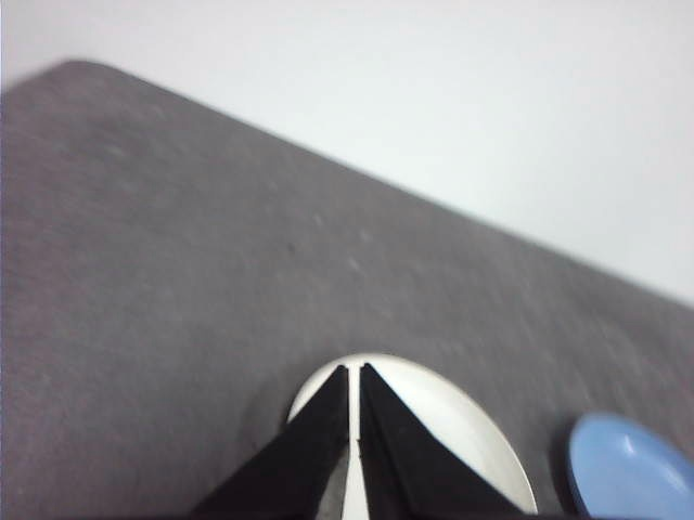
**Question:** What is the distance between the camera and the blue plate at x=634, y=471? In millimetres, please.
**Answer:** 494 mm

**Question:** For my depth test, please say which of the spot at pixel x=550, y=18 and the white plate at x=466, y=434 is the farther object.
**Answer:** the spot at pixel x=550, y=18

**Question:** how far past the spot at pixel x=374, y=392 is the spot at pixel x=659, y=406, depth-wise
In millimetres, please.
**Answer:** 523 mm

